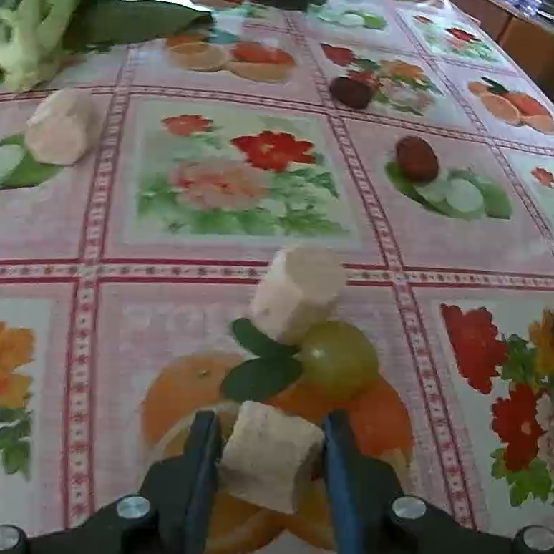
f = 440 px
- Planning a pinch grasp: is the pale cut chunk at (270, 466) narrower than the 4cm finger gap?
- Yep.
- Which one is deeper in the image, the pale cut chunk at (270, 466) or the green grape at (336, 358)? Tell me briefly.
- The green grape, by depth.
